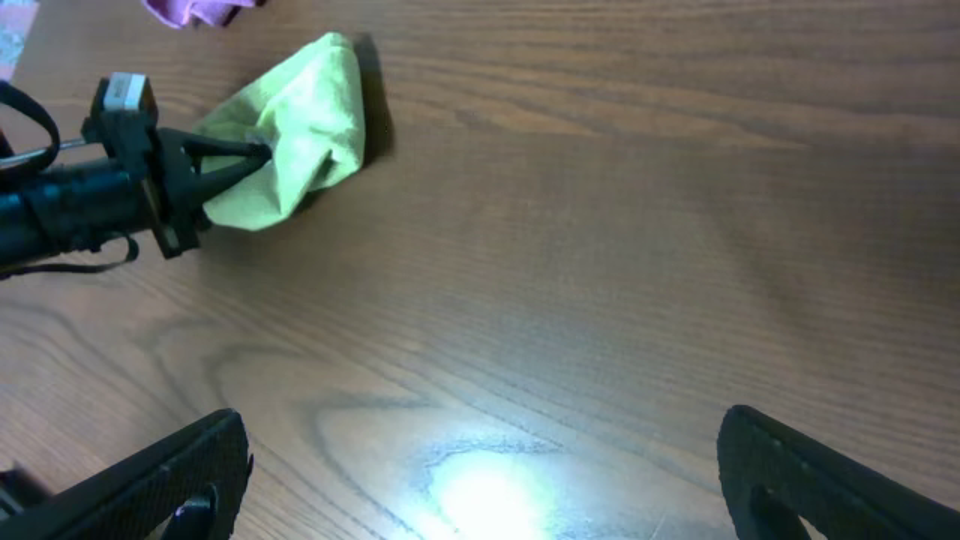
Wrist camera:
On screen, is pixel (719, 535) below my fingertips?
Yes
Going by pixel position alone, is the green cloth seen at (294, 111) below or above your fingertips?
Above
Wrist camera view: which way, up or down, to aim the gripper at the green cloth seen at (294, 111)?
Up
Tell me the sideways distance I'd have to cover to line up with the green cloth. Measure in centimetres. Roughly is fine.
Left 14 cm
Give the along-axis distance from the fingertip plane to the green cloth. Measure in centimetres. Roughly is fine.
30 cm
